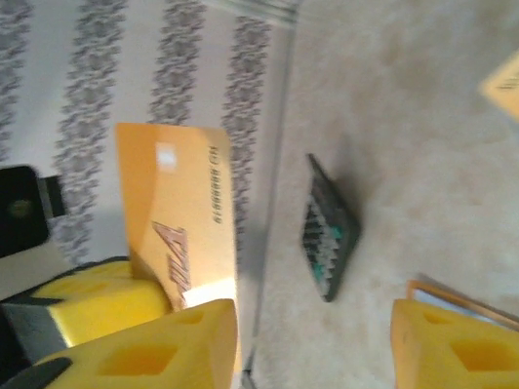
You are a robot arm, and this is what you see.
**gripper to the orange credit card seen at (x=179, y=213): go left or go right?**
Left.

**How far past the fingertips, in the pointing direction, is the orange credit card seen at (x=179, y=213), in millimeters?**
45 mm.

